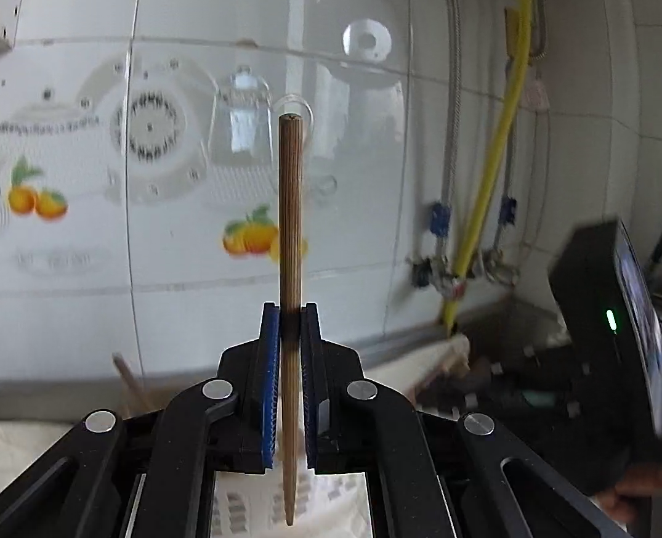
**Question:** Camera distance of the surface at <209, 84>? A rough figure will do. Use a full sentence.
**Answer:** The surface at <209, 84> is at a depth of 32 cm.

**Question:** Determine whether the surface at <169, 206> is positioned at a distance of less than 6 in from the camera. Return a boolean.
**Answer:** false

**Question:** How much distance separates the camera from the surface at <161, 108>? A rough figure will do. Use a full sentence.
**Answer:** The z-distance from the camera to the surface at <161, 108> is 31 cm.

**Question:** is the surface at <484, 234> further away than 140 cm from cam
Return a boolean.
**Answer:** false

